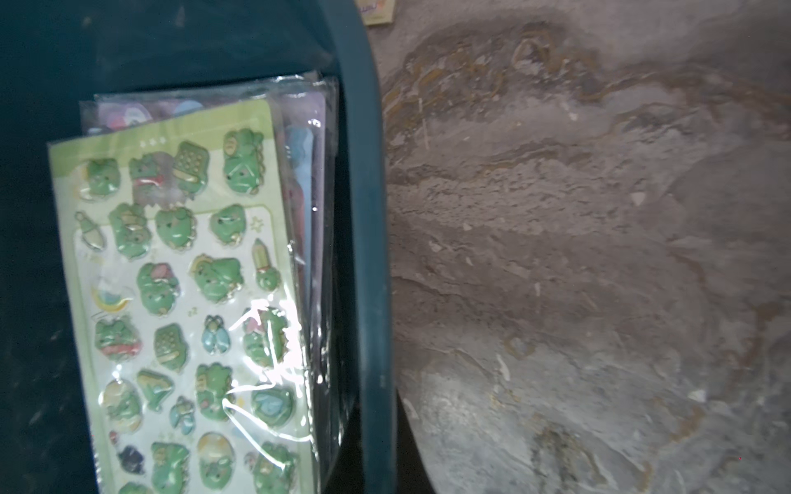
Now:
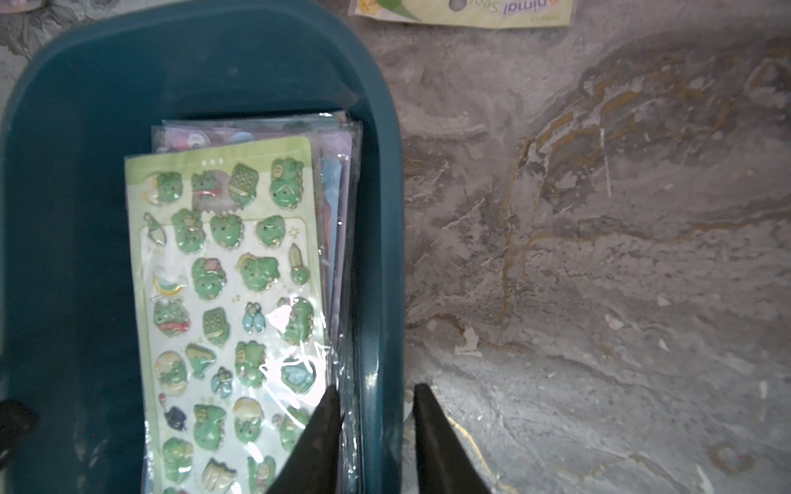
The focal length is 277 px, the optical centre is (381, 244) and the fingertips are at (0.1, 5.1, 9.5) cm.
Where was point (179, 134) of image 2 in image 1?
[113, 110]
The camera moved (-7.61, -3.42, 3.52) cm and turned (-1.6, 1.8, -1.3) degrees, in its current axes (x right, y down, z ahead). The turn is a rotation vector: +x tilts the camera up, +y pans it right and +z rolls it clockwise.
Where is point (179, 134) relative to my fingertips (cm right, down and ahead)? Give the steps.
Same point in image 1: (113, 110)
Lens distortion: small
Corrected for the turn = (113, 110) rotated by (1.6, -1.8, 1.3) degrees = (95, 89)
Parallax in x = 95 − 179 = -84 px
Pixels from centre = 95 − 381 = -286 px
Depth = (focal length × move right − pixels from centre × move ahead) / parallax = (277 × (-7.61) − (-286) × 3.52) / (-84) = (-2107.97 − (-1006.72)) / (-84) = -1101.25 / (-84) = 13.1 cm
Right of the camera ≈ -9.6 cm
Down from the camera ≈ -4.8 cm
Offset = (right, down, depth) − fingertips = (-9.6, -4.8, 13.1) − (0.1, 5.1, 9.5) = (-9.7, -9.9, 3.6) cm
Would closing now pinch that exact spot? no
